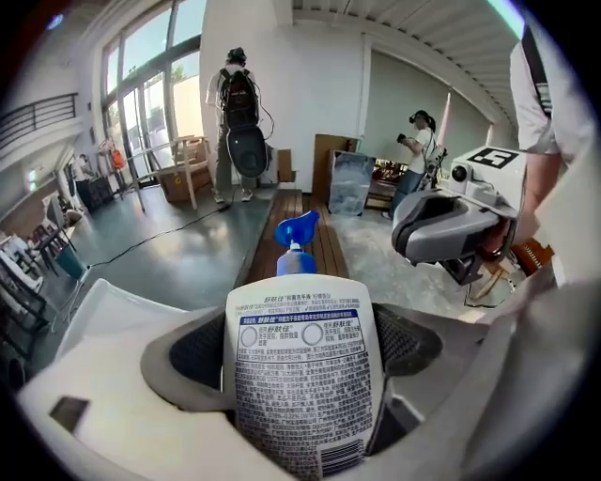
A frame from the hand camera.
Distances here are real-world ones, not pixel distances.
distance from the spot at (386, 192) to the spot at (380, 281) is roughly 1.93 m
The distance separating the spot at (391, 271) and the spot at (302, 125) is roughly 2.29 m.
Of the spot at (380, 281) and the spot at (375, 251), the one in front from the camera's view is the spot at (380, 281).
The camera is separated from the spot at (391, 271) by 1.22 m.
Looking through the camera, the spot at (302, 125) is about 1.82 m away.
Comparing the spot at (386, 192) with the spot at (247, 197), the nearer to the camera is the spot at (247, 197).
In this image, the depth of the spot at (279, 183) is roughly 2.29 m.
